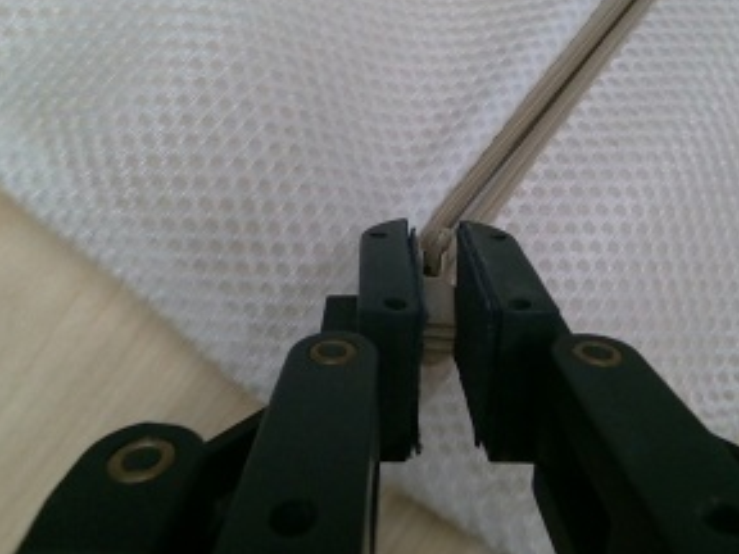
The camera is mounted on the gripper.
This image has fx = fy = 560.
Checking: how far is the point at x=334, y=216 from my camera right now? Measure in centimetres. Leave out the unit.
13.1
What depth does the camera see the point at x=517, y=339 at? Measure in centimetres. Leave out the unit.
7.7
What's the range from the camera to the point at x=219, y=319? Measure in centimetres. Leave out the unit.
12.4
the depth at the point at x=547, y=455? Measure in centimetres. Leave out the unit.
7.5
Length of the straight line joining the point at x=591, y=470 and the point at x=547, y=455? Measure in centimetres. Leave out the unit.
1.4
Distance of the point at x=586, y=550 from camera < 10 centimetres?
Yes.
